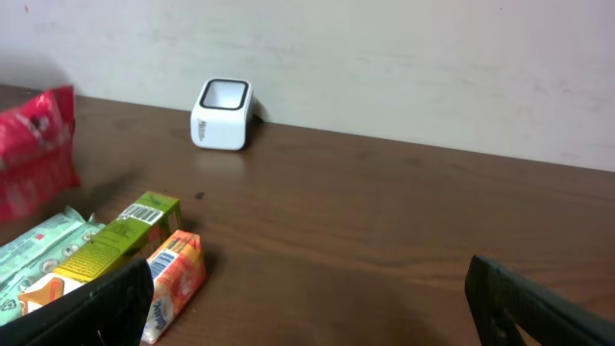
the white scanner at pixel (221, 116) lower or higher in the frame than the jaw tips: Higher.
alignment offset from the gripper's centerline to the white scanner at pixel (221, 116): Left 13.2 centimetres, down 5.2 centimetres.
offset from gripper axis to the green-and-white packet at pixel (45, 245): Left 22.5 centimetres, down 9.7 centimetres.
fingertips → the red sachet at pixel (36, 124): 32.1 centimetres.
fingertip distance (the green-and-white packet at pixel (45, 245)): 28.3 centimetres.
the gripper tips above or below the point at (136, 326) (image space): Above.
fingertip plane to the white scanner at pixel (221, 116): 40.3 centimetres.
